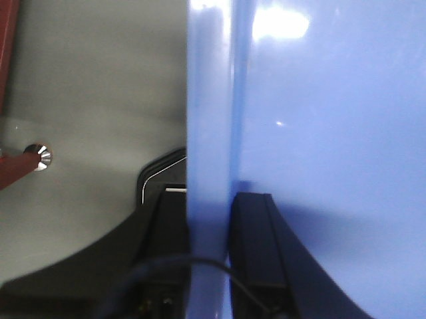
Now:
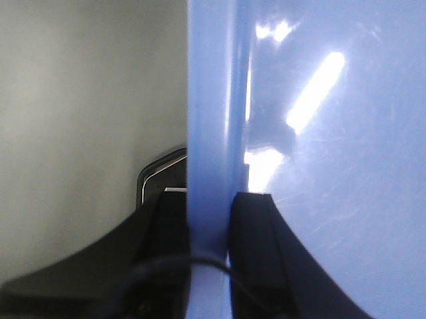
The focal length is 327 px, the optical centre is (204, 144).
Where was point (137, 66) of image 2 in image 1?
[137, 64]
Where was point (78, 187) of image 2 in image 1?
[77, 187]
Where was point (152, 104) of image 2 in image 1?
[152, 103]
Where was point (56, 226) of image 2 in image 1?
[55, 226]
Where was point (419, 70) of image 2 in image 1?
out of view
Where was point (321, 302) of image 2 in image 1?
on the gripper
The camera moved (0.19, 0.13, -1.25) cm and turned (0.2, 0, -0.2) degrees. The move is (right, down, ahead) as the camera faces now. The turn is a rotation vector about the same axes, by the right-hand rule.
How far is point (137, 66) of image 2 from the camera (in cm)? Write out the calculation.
Same point in image 1: (137, 64)
Lens distortion: small
Without the rotation = (137, 64) rotated by (-0.2, 0, 0.2) degrees = (137, 65)
Parallax in y = 65 - 66 = -1 px, too small to triangulate
Depth by eye ~ 97.1 cm
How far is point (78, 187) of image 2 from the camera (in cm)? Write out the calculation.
Same point in image 1: (77, 187)
Lens distortion: small
Without the rotation = (77, 187) rotated by (-0.2, 0, 0.2) degrees = (77, 188)
Parallax in x = 77 - 78 = -1 px, too small to triangulate
Depth by eye ~ 97.5 cm
